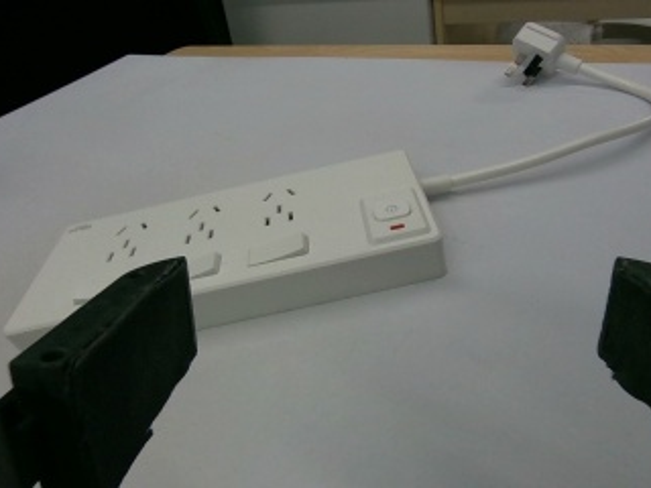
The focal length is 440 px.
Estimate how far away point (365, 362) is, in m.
0.185
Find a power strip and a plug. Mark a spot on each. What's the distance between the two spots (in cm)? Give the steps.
Power strip: pixel (318, 236), depth ≈ 21.5 cm
Plug: pixel (538, 45), depth ≈ 32.6 cm
Difference in the image plane ≈ 21.1 cm
Depth difference = 32.6 − 21.5 = 11.1 cm
Distance = √(difference in the image plane² + depth difference²) = √(21.1² + 11.1²) = 23.8 cm
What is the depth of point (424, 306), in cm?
20.2
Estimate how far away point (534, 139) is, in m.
0.287
